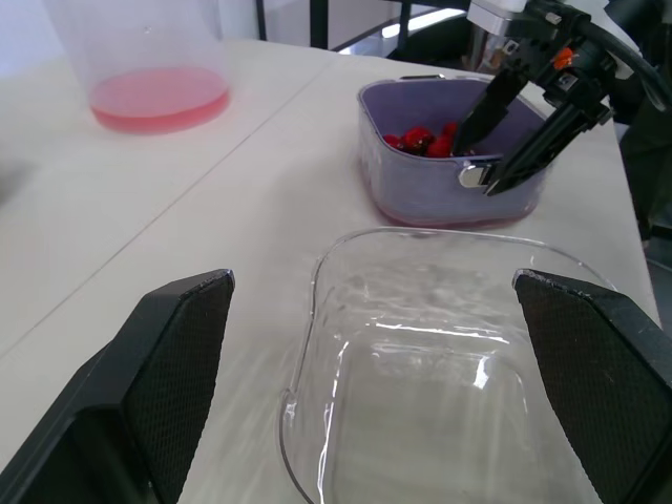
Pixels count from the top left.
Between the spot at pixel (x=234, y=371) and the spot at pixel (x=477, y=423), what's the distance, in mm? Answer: Around 138mm.
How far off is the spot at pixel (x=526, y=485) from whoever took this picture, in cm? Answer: The depth is 20.0cm.
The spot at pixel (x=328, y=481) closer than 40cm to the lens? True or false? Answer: true
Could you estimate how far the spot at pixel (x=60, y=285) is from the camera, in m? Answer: Around 0.290m.
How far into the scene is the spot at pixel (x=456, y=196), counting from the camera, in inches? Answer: The spot at pixel (x=456, y=196) sits about 12.1in away.
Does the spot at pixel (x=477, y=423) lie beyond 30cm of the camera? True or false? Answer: false
